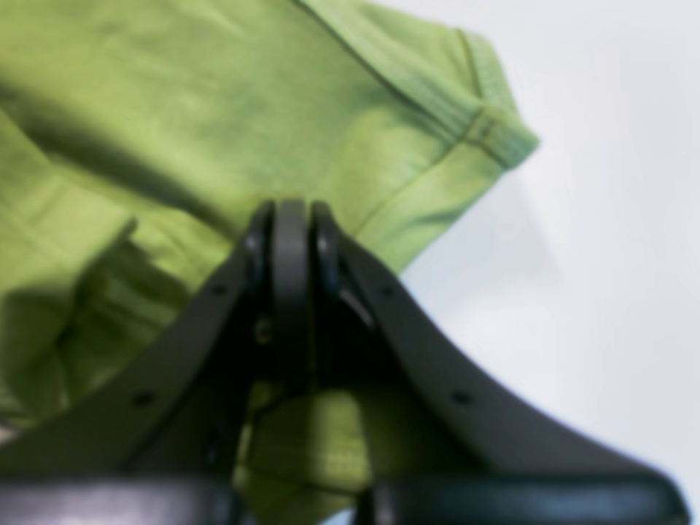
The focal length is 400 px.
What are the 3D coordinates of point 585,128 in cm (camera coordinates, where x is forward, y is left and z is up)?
(14.6, -7.9, 4.6)

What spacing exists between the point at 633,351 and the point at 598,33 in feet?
0.363

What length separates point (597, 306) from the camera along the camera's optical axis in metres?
0.139

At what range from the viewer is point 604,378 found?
13.7 centimetres

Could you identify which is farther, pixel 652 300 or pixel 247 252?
pixel 652 300

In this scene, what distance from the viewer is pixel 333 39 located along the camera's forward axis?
0.129 m

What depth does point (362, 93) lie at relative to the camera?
13.0 cm

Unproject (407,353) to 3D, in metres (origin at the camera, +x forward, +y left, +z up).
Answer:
(0.067, -0.009, -0.015)

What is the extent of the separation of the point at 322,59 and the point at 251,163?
0.041 metres

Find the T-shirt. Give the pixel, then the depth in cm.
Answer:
(92, 146), 11.6 cm

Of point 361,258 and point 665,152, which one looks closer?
point 361,258

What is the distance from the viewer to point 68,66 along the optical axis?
11.9cm

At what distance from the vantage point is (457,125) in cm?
12.7

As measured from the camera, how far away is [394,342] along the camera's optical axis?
7.0 cm

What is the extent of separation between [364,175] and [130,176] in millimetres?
73

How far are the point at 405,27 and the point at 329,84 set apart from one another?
0.099 ft

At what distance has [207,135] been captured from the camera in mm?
123
